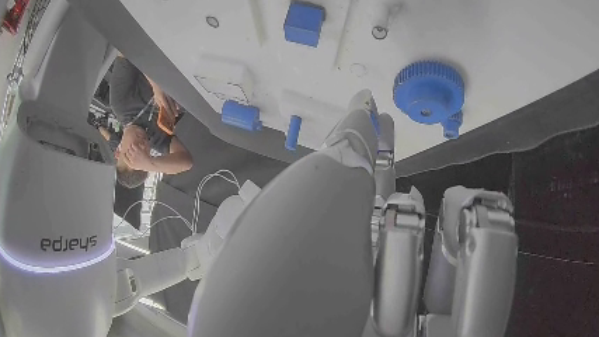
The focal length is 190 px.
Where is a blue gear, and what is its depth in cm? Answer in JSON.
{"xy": [429, 93], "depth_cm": 12.0}
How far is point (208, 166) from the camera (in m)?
1.159
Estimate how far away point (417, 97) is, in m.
0.127
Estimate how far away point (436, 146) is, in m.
0.239
